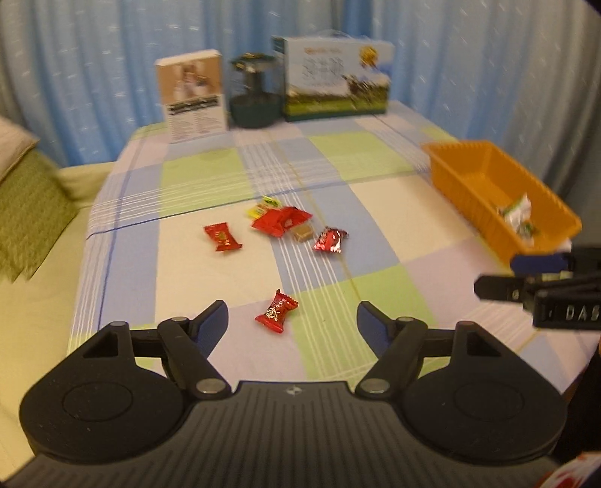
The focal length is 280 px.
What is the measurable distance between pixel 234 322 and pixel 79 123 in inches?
45.76

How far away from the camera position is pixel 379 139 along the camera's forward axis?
1.852ft

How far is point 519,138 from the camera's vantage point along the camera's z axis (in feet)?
2.797

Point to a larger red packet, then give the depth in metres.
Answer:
(281, 221), 0.346 metres

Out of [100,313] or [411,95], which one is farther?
[411,95]

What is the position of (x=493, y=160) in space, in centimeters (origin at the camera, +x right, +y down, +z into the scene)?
(40.7, -15.7, 45.2)

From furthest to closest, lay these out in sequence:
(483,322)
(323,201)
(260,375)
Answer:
(323,201) → (483,322) → (260,375)

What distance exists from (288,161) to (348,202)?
145 millimetres

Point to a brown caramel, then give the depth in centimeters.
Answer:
(302, 233), 35.0 centimeters

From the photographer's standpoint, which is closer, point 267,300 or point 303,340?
point 303,340

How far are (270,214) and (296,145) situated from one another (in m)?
0.237

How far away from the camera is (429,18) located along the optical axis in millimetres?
599

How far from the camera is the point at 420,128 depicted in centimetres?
62.3

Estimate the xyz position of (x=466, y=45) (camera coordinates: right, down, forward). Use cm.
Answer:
(58.0, -64.4, 63.7)

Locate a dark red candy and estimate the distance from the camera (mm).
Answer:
[329, 240], 337 mm

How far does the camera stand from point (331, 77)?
568 mm

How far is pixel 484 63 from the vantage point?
26.72 inches

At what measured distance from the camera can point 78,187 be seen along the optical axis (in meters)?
0.903

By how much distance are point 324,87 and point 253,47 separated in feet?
1.192

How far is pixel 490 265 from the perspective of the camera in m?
0.317
